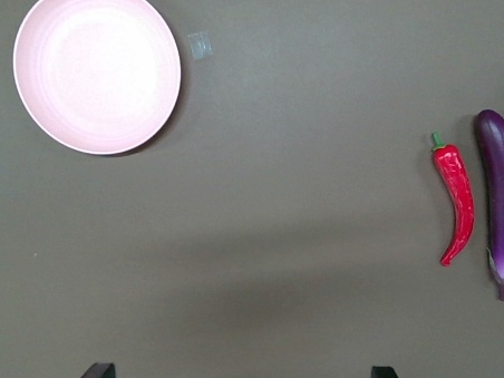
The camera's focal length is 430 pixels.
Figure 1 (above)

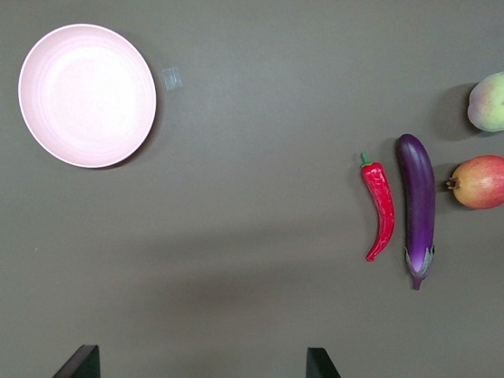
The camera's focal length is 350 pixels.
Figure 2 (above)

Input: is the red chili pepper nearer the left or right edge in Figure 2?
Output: right
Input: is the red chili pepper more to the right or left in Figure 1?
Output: right
